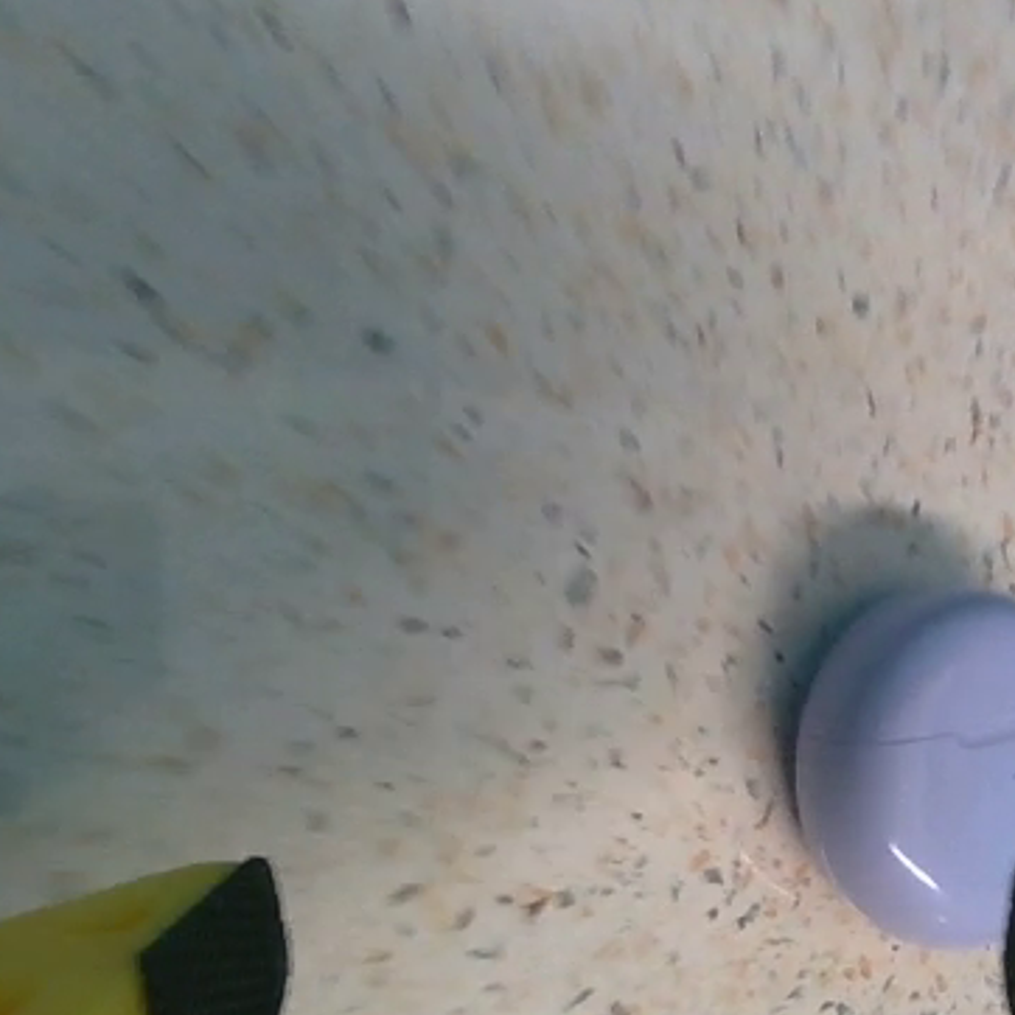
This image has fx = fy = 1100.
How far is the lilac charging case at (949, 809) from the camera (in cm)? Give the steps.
Physical size ≈ 4.6 cm
Edges: (949, 598), (949, 946)
Apparent size = 946 − 598 = 348 px
Depth = focal length × physical size / apparent size = 1100 × 4.6 / 348 = 14.5 cm
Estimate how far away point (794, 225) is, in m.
0.159
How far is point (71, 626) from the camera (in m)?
0.111
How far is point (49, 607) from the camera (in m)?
0.110
